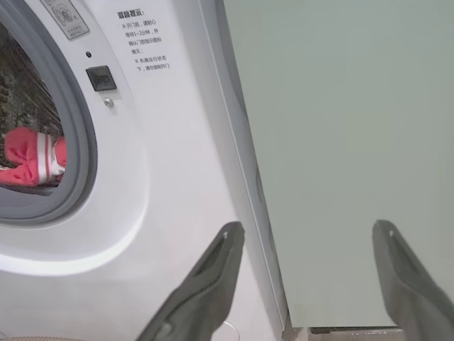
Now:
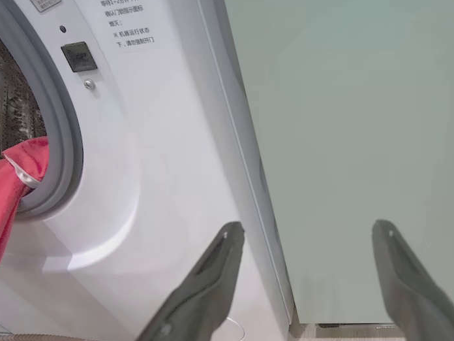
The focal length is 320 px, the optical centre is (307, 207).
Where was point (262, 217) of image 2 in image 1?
[258, 225]
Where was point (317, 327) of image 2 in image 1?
[309, 333]
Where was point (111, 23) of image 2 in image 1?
[133, 51]
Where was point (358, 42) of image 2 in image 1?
[342, 70]
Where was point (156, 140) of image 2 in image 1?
[166, 152]
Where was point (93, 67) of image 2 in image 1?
[113, 87]
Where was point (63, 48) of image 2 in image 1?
[87, 70]
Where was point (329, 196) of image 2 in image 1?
[319, 203]
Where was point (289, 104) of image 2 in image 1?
[284, 121]
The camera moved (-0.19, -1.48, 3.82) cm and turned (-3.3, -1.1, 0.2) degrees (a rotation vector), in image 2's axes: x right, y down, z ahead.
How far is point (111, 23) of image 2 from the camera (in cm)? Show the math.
In image 1: (133, 51)
Lens distortion: too large to triangulate
Estimated depth ≈ 23.1 cm
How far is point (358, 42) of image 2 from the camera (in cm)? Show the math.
In image 1: (342, 70)
Lens distortion: small
Without the rotation = (342, 70) rotated by (3.3, 1.1, -0.2) degrees = (349, 47)
Shift in x = 349 − 358 = -9 px, too small to triangulate
Estimated depth ≈ 24.5 cm
